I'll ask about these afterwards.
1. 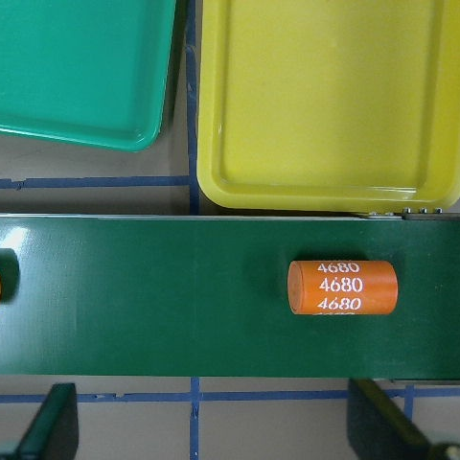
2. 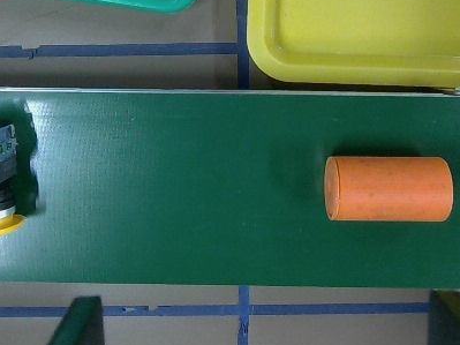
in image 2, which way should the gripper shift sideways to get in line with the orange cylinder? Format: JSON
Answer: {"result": "right"}
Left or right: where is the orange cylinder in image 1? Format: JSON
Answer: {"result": "right"}
